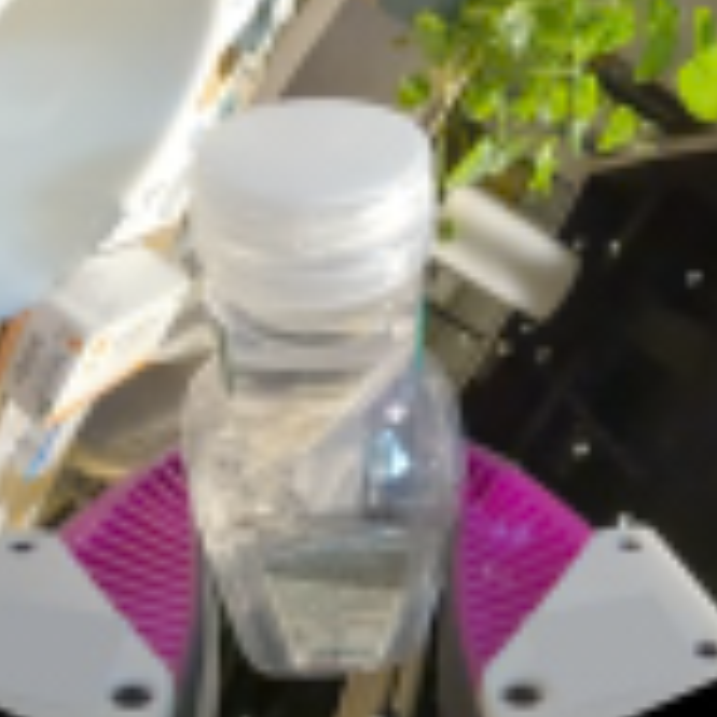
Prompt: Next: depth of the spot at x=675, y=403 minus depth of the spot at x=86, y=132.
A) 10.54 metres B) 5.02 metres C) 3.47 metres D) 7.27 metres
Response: C)

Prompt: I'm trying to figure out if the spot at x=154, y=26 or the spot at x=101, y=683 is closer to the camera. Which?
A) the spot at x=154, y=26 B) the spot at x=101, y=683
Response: B)

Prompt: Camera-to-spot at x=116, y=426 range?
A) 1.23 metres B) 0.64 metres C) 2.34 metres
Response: A)

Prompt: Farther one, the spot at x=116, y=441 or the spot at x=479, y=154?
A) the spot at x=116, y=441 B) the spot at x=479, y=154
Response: A)

